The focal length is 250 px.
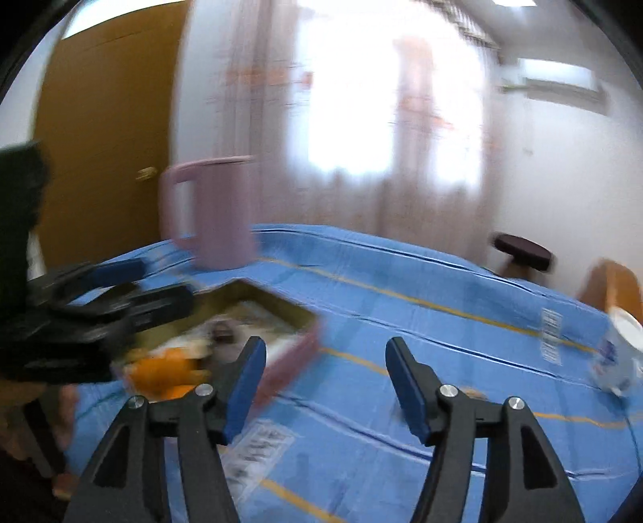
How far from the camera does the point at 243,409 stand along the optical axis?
76 millimetres

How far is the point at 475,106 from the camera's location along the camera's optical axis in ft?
4.518

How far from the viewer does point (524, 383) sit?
20.2 centimetres

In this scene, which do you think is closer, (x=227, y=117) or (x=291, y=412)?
(x=291, y=412)

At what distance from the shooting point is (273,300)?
29.7 centimetres

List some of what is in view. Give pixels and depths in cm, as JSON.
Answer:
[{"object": "tray", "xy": [281, 310], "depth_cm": 29.3}, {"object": "orange", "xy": [161, 370], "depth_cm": 17.3}]

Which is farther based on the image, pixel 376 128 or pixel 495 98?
pixel 495 98

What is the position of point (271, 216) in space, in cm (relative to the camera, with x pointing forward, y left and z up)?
(109.7, 24.5, 27.9)

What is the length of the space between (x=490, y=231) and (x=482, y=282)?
87.85 inches

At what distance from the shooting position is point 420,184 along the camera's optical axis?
1.407 metres

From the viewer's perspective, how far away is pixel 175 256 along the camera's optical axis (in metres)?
0.465

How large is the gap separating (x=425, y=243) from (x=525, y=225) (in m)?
1.208

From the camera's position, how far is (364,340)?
0.289 m

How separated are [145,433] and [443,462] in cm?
8.2

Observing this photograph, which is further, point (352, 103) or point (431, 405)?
point (352, 103)

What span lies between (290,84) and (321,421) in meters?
1.245

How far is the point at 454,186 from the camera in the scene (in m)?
1.625

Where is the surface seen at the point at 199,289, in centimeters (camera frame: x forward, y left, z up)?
(37.1, 20.6, -2.1)
